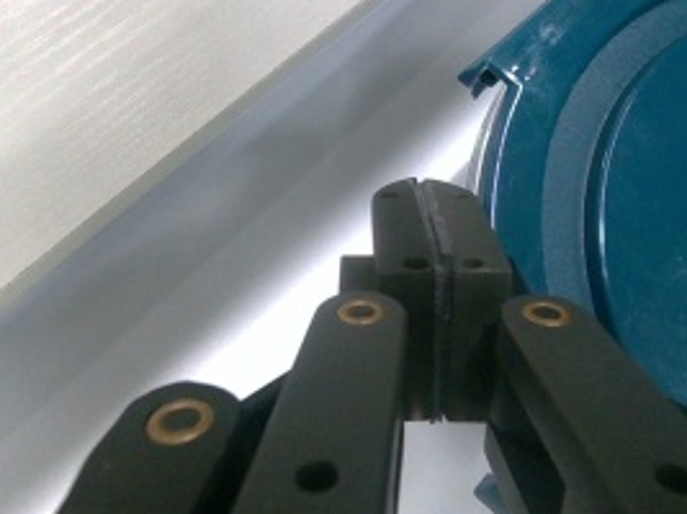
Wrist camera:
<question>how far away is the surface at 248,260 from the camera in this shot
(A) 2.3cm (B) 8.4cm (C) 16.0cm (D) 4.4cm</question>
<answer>(C)</answer>
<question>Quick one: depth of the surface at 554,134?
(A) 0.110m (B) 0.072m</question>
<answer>(A)</answer>
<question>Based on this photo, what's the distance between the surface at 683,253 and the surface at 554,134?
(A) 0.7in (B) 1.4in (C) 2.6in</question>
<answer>(B)</answer>
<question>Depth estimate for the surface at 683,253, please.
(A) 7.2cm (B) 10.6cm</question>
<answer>(B)</answer>
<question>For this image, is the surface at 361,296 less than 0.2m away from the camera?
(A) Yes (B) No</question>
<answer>(A)</answer>
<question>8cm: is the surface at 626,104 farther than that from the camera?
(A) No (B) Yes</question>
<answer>(B)</answer>
